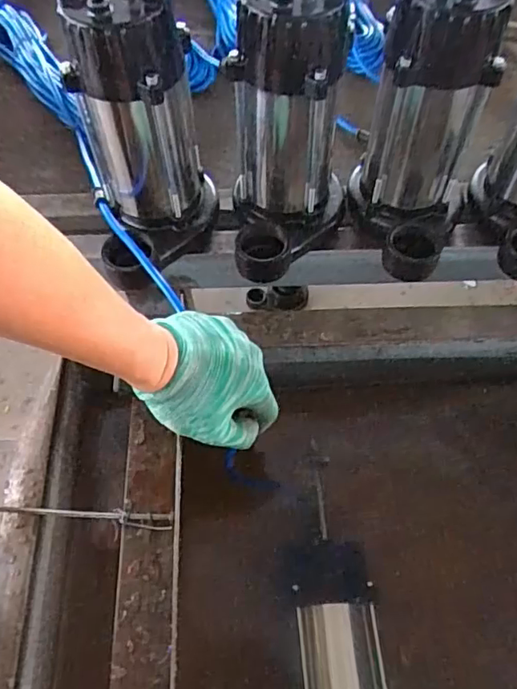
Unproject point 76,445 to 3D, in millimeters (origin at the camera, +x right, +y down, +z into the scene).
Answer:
(-183, 102, 549)

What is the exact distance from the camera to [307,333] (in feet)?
1.812

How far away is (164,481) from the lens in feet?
1.546

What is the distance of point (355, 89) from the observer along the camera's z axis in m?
0.753

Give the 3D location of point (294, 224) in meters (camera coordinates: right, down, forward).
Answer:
(0.037, -0.123, 0.578)

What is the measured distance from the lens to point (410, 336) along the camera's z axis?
555 millimetres

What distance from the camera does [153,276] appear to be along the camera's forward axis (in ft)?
1.749

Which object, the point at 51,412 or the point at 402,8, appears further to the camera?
the point at 51,412

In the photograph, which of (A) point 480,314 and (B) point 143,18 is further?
(A) point 480,314

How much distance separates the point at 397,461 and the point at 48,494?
0.361m

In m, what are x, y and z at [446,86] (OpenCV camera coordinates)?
(0.157, -0.215, 0.474)

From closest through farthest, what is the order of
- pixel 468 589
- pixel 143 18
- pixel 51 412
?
1. pixel 143 18
2. pixel 51 412
3. pixel 468 589

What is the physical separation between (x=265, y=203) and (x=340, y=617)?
42.3 centimetres

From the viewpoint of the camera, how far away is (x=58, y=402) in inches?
19.52

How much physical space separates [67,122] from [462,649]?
0.748 m

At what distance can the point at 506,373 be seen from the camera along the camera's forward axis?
591 mm

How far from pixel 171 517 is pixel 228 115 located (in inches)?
22.27

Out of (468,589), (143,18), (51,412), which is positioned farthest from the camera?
(468,589)

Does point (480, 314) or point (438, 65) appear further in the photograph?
point (480, 314)

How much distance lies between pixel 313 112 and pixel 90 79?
0.187 metres

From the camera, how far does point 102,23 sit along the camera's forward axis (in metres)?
0.431

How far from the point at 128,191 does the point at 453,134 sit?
1.058ft

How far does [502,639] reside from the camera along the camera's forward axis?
1.715ft
